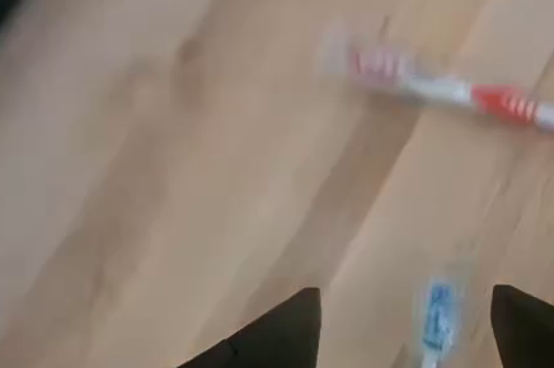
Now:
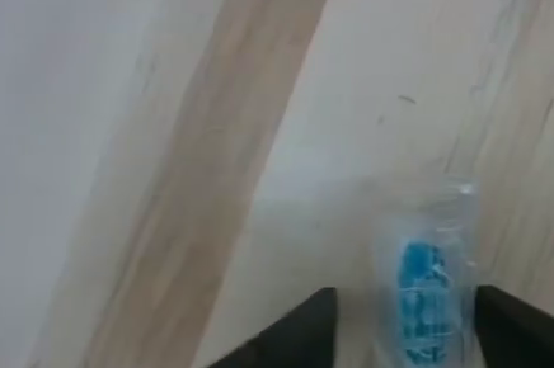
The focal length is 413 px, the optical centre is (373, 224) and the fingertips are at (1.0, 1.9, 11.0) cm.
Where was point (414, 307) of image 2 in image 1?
[433, 317]
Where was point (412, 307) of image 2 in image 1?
[432, 317]
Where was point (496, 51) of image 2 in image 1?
[489, 193]
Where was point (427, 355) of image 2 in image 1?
[437, 344]
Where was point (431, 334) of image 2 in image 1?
[441, 332]
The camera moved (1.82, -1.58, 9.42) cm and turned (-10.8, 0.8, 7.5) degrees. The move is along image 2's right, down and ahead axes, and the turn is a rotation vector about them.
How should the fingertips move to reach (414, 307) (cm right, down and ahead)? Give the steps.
Match in image 1: (433, 317)
Lens distortion: small
With the camera's turn undone = (433, 317) rotated by (10.8, -0.8, -7.5) degrees = (432, 230)
Disparity in y = 230 - 307 = -77 px
Pixels from centre = 230 - 224 = 6 px
Depth = (focal length * move down - pixels from centre * move ahead) / disparity = (413 * (-1.58) - 6 * 9.42) / (-77) = (-652.54 - 56.52) / (-77) = -709.06 / (-77) = 9.2 cm
Right of the camera = (x - centre x) * depth / focal length = (414 - 373) * 9.2 / 413 = 0.9 cm
Down from the camera = (y - centre y) * depth / focal length = (307 - 224) * 9.2 / 413 = 1.8 cm
From the fingertips = (right, down, depth) - fingertips = (0.9, 1.8, 9.2) - (1.0, 1.9, 11.0) = (-0.1, -0.1, -1.8) cm
If I closed now, would that point be between the fingertips? yes
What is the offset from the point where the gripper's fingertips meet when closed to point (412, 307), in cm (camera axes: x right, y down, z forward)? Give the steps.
Match in image 1: (432, 317)
Lens distortion: small
With the camera's turn undone = (432, 317) rotated by (10.8, -0.8, -7.5) degrees = (431, 230)
Disparity in y = 230 - 307 = -77 px
Pixels from centre = 230 - 224 = 6 px
Depth = (focal length * move down - pixels from centre * move ahead) / disparity = (413 * (-1.58) - 6 * 9.42) / (-77) = (-652.54 - 56.52) / (-77) = -709.06 / (-77) = 9.2 cm
Right of the camera = (x - centre x) * depth / focal length = (412 - 373) * 9.2 / 413 = 0.9 cm
Down from the camera = (y - centre y) * depth / focal length = (307 - 224) * 9.2 / 413 = 1.8 cm
From the fingertips = (right, down, depth) - fingertips = (0.9, 1.8, 9.2) - (1.0, 1.9, 11.0) = (-0.1, -0.1, -1.8) cm
If I closed now, would that point be between the fingertips? yes
